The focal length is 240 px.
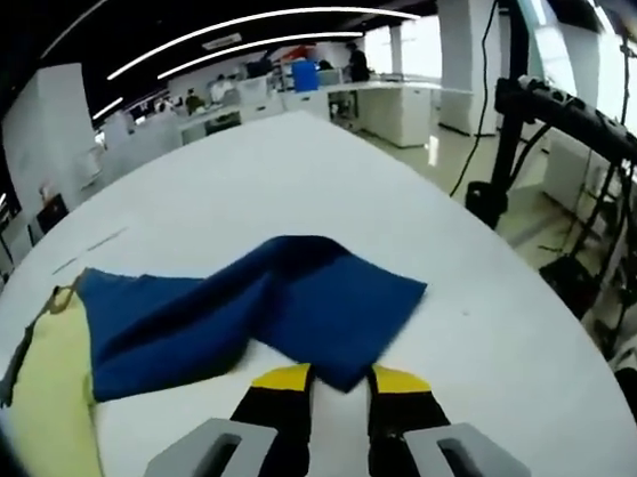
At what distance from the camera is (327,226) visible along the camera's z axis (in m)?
0.227

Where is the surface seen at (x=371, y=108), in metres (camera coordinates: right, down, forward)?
(0.675, -1.742, 2.858)

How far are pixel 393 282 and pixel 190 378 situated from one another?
153mm

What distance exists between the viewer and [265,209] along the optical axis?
27.2 centimetres

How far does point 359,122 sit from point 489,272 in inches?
145.39

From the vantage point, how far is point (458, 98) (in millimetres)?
2722

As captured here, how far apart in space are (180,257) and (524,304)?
0.313 meters

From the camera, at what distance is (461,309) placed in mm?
134

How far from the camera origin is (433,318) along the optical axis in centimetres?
13.4

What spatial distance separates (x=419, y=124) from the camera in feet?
7.944

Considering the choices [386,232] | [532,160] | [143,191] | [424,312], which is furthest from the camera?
[532,160]

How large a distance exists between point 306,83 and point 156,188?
210.9cm

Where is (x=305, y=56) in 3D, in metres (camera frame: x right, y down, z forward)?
(-0.406, -4.533, 4.779)

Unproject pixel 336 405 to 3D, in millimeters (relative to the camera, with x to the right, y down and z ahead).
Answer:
(8, 86, 104)

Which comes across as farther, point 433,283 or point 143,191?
point 143,191

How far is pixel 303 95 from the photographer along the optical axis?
1.913 meters

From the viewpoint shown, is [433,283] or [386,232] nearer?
[433,283]

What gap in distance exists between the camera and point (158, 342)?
5.53 inches

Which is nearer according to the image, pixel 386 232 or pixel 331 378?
pixel 331 378

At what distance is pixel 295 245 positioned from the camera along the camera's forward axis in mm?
172

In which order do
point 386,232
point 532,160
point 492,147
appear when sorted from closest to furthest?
point 386,232 → point 532,160 → point 492,147

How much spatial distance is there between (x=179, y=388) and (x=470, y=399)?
0.175 m

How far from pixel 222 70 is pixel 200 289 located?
22.031 ft
